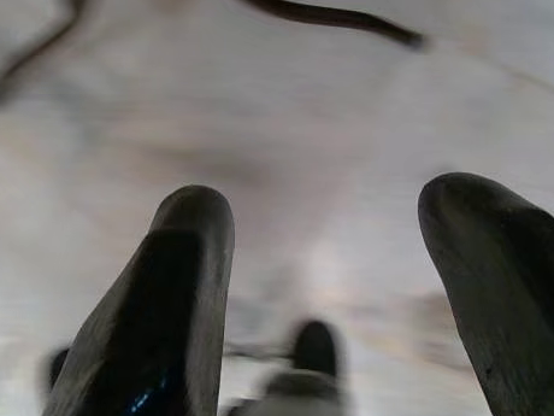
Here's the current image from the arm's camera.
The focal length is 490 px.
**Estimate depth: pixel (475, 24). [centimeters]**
It's about 70.8 cm away.

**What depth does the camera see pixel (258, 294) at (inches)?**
The depth is 24.5 in.

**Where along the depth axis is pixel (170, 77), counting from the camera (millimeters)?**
It's 704 mm away.

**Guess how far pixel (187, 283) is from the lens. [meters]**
Looks like 0.064 m.

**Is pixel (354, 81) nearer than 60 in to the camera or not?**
yes

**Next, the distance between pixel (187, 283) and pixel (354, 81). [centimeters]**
The distance is about 67.1 cm.

